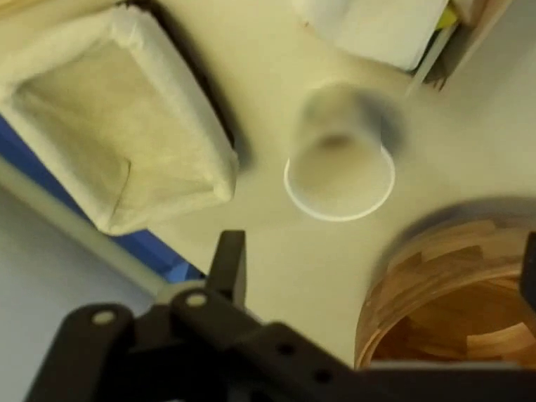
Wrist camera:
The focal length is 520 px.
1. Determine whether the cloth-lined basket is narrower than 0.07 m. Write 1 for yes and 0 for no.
0
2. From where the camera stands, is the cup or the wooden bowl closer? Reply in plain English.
Of the wooden bowl and the cup, the one nearer the lens is the wooden bowl.
